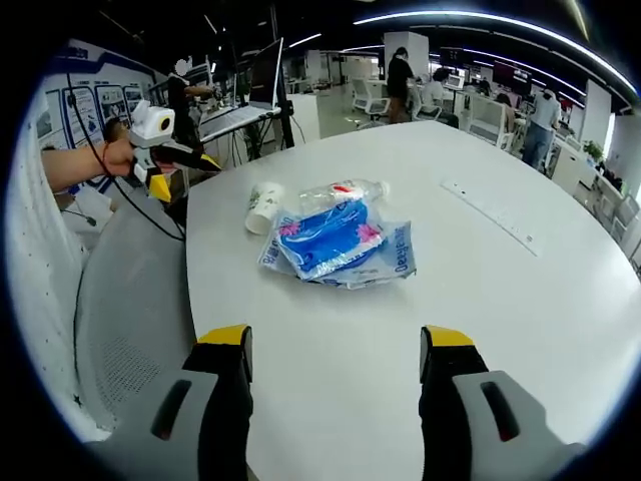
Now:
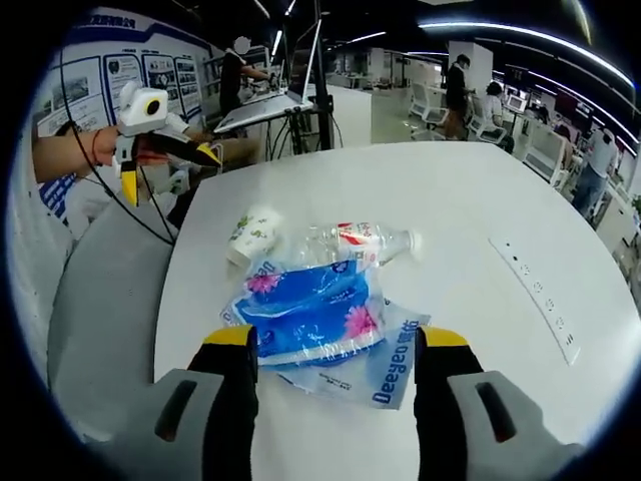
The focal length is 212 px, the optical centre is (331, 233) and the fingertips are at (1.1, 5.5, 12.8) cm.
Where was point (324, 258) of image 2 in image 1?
[326, 205]
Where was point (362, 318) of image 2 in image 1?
[367, 230]
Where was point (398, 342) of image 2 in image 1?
[395, 238]
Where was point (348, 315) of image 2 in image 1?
[357, 229]
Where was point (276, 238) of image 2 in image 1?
[283, 205]
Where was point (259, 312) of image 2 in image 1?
[299, 237]
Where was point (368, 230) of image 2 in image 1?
[352, 183]
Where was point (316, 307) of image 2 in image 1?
[336, 226]
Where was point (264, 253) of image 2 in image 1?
[279, 213]
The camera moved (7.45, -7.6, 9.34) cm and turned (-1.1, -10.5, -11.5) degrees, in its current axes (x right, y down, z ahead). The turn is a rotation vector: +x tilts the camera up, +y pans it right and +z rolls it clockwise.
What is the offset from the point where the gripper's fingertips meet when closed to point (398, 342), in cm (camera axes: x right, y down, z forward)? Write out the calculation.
Same point in image 1: (395, 238)
Lens distortion: too large to triangulate
Estimated depth ≈ 17.1 cm
Right of the camera ≈ 6.2 cm
Down from the camera ≈ 10.1 cm
Offset = (right, down, depth) - fingertips = (6.2, 10.1, 17.1) - (1.1, 5.5, 12.8) = (5.1, 4.6, 4.3) cm
Between the fingers? no
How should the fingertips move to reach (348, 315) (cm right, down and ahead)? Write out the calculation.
Same point in image 1: (357, 229)
Lens distortion: small
Corrected for the turn = (357, 229) rotated by (1.1, 10.5, 11.5) degrees = (398, 234)
Disparity in y = 234 - 315 = -81 px
Pixels from centre = 234 - 233 = 1 px
Depth = (focal length * move down - pixels from centre * move ahead) / disparity = (212 * (-7.6) - 1 * 9.34) / (-81) = (-1611.2 - 9.34) / (-81) = -1620.54 / (-81) = 20.0 cm
Right of the camera ≈ 1.7 cm
Down from the camera ≈ 8.2 cm
Offset = (right, down, depth) - fingertips = (1.7, 8.2, 20.0) - (1.1, 5.5, 12.8) = (0.6, 2.7, 7.2) cm
Between the fingers? no
